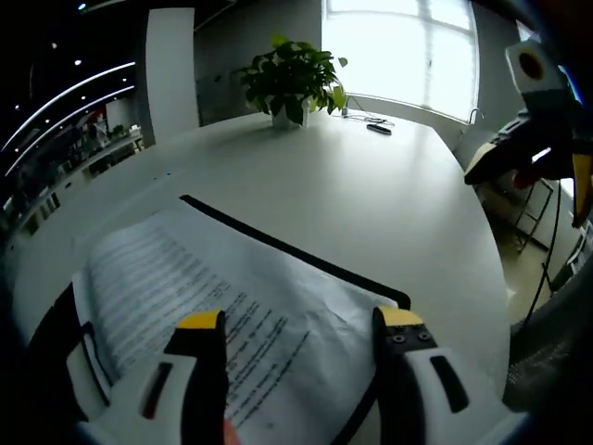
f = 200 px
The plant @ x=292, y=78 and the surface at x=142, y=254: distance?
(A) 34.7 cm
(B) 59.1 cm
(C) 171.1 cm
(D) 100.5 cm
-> B
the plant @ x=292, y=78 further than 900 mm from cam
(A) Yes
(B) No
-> B
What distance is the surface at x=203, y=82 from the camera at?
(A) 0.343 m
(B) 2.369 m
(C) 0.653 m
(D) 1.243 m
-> B
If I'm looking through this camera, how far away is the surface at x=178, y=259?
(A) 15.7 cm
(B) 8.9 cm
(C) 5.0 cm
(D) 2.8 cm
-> A
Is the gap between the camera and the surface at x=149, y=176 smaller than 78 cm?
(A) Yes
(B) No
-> A
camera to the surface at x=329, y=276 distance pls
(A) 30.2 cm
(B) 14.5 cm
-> B
